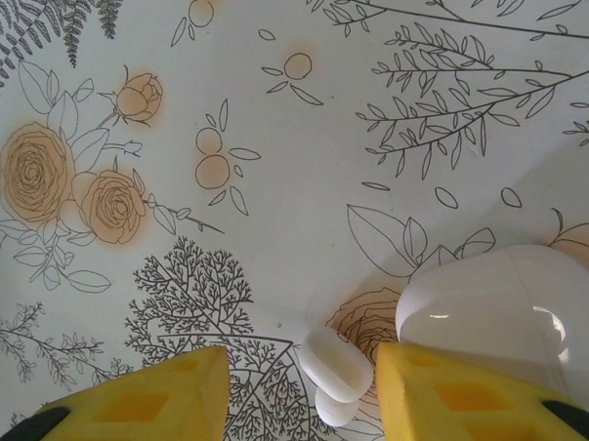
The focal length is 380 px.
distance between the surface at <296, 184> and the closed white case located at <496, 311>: 0.063 metres
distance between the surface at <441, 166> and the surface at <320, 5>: 0.058 metres
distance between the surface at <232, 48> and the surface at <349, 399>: 0.111 metres
